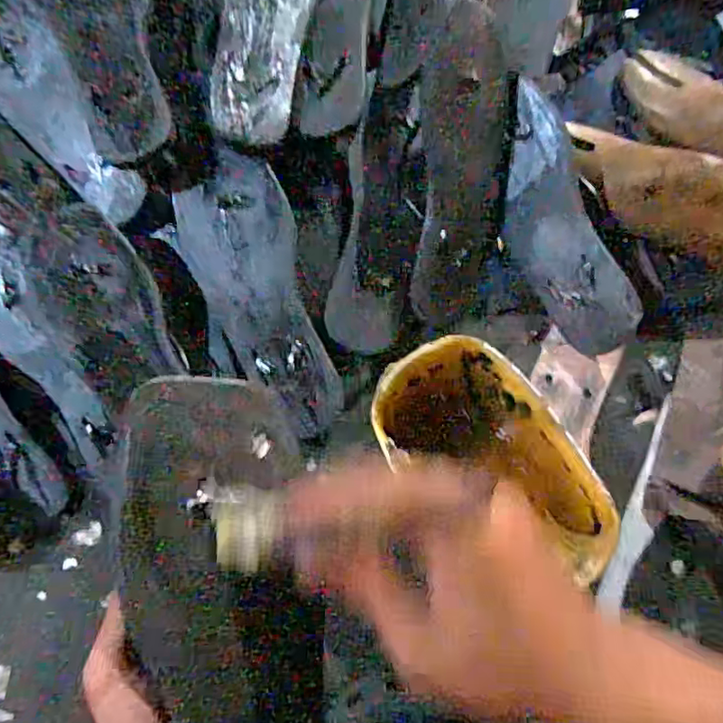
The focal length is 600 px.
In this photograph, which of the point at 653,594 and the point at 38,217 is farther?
the point at 38,217

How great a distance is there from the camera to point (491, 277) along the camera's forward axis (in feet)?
1.738

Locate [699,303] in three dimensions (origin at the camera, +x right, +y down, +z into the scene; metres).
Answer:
(0.292, -0.050, 0.508)

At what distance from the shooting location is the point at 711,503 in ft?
1.536

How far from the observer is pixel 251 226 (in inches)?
20.52

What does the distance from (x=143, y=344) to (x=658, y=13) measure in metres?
0.594

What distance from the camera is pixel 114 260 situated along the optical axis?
0.508 meters

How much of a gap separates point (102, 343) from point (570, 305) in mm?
394

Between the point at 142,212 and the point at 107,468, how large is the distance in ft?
0.701

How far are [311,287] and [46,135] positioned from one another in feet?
0.902

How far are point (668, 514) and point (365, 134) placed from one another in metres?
0.413

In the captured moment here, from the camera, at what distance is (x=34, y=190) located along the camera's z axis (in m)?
0.541

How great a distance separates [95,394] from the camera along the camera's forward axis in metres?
0.506

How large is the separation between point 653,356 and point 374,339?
0.808 feet

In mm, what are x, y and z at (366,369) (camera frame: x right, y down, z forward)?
(5, 7, 516)

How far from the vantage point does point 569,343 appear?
0.519 m

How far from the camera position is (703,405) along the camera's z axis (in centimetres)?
49.2

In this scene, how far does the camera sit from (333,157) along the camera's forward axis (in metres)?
0.532

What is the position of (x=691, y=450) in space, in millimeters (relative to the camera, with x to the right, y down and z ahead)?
(274, 74, 484)

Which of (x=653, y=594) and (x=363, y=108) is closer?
(x=653, y=594)
